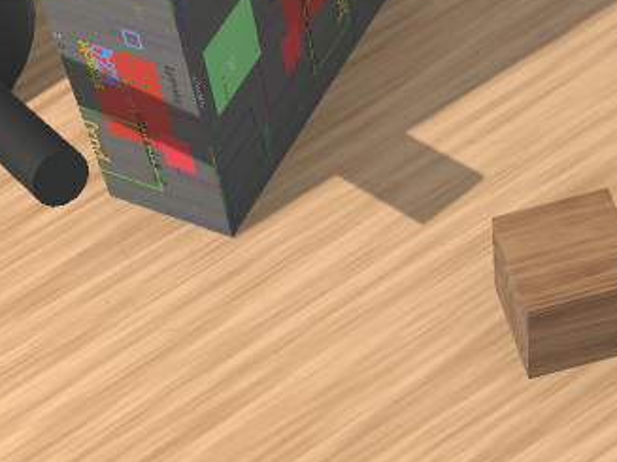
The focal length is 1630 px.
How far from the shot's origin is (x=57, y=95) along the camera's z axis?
0.776m

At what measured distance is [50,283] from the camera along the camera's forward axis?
70.8 cm

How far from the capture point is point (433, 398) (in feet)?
2.127

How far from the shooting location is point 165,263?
0.707 metres

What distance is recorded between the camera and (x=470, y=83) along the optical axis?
74.8cm

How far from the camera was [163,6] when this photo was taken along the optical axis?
1.978 ft
